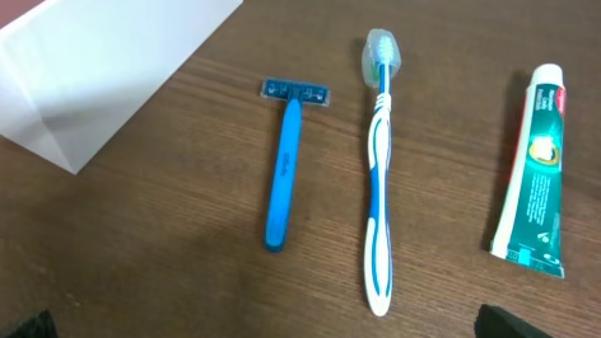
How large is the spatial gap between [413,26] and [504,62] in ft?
0.233

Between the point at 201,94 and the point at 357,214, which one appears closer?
the point at 357,214

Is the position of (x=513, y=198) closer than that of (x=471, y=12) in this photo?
Yes

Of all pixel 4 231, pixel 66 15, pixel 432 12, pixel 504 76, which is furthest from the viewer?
pixel 432 12

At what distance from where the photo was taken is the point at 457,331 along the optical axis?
7.80 inches

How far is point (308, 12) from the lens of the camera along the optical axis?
0.328 m

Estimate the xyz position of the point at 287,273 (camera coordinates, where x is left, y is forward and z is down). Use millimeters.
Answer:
(7, 203, 52)

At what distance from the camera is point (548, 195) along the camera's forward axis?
232mm

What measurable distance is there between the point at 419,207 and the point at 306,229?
0.215 ft

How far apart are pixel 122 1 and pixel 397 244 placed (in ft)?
0.607

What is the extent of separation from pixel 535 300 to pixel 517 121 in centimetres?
12.2

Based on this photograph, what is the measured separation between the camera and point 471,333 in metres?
0.199

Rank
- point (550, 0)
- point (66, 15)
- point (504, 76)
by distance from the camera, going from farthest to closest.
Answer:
point (550, 0) → point (504, 76) → point (66, 15)

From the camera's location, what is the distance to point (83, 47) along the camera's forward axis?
0.604 feet

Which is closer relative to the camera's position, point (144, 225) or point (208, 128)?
point (144, 225)

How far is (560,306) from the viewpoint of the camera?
8.37 inches

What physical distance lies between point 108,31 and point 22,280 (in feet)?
0.420

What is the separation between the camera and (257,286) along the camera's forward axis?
0.197 m

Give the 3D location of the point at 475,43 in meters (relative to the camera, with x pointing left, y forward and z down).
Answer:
(-0.129, 0.326, -0.093)

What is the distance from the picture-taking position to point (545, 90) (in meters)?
0.271

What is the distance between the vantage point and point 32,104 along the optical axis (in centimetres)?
17.1

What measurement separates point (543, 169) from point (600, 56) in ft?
0.508

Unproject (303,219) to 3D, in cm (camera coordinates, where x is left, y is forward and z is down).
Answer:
(-0.1, 22.2, 2.7)
